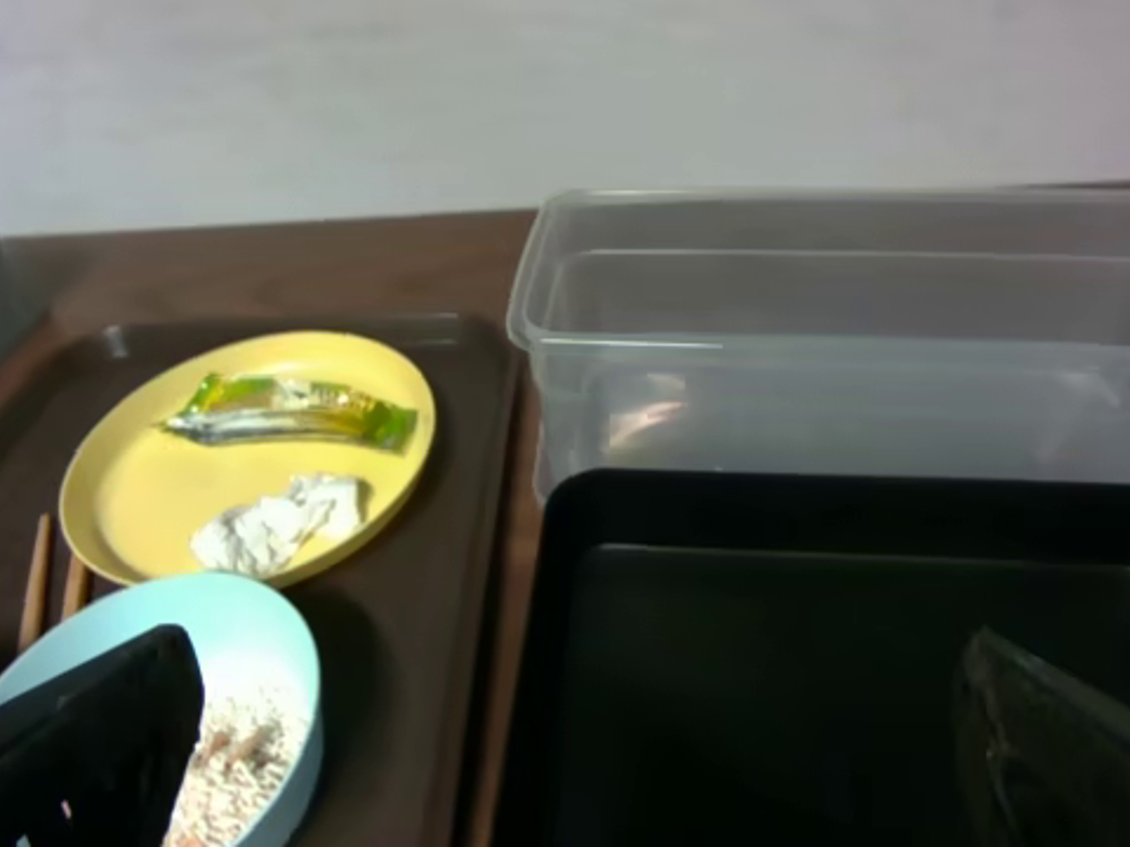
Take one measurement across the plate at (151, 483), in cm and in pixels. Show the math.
True span ≈ 17.8 cm
Edge pixels: (74, 458), (424, 458)
Span in pixels = 424 - 74 = 350 px
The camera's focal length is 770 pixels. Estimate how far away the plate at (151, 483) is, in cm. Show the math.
Distance from the camera = focal length * true span / span in pixels = 770 * 17.8 / 350 = 39.2 cm
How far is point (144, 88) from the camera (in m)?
0.545
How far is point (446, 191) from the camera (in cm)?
59.3
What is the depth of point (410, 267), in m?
0.548
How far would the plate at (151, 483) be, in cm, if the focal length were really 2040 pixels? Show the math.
Distance from the camera = focal length * true span / span in pixels = 2040 * 17.8 / 350 = 103.7 cm
